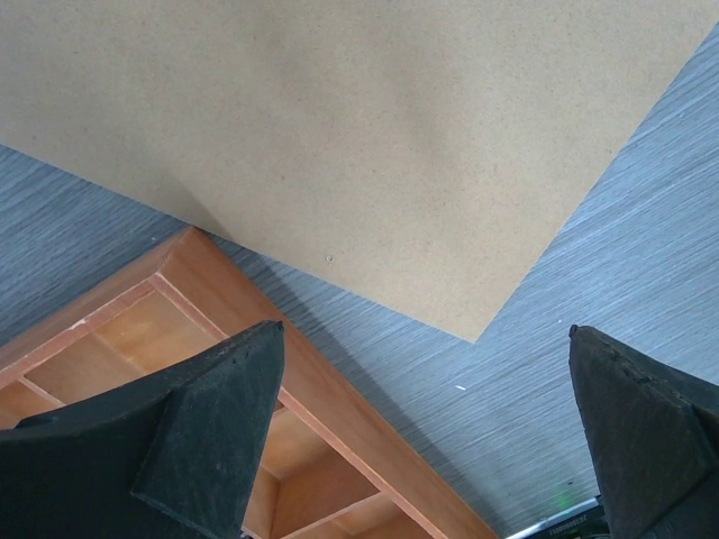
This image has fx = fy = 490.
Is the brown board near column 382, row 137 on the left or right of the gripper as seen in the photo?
left
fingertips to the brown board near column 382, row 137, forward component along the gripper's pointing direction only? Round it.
11 cm
